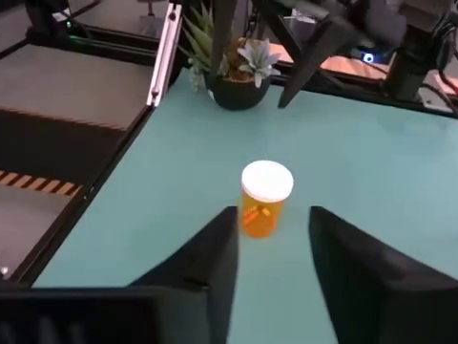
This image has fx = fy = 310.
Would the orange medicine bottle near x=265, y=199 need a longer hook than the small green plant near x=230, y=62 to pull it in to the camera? no
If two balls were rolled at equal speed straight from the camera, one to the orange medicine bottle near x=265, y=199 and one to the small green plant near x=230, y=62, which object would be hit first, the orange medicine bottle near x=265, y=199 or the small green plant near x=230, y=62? the orange medicine bottle
